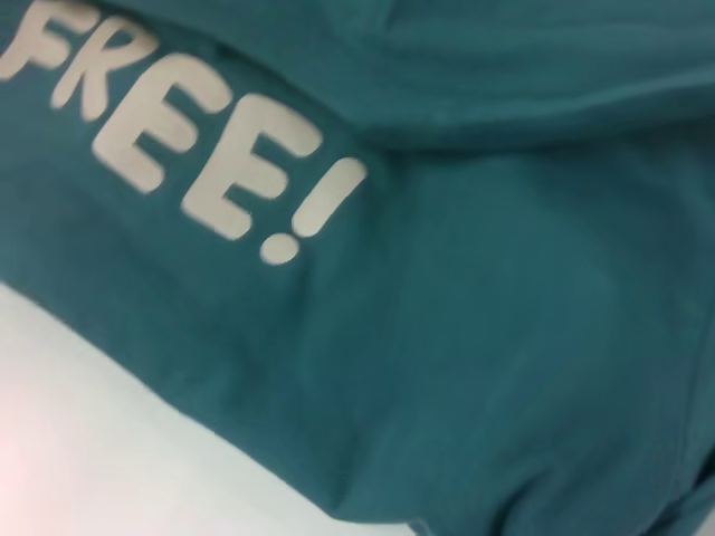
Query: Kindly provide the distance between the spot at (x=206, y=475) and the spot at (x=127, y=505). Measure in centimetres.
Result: The distance is about 2.8 centimetres.
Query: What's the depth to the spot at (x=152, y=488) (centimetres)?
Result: Somewhere near 23.7 centimetres.
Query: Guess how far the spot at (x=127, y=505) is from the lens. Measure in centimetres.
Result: It's 23.6 centimetres away.
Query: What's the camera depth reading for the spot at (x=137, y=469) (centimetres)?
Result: Close to 24.0 centimetres.
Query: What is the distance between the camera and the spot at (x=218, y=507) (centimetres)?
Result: 23.3 centimetres, roughly.
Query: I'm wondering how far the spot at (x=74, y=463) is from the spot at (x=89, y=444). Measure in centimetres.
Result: I get 0.8 centimetres.
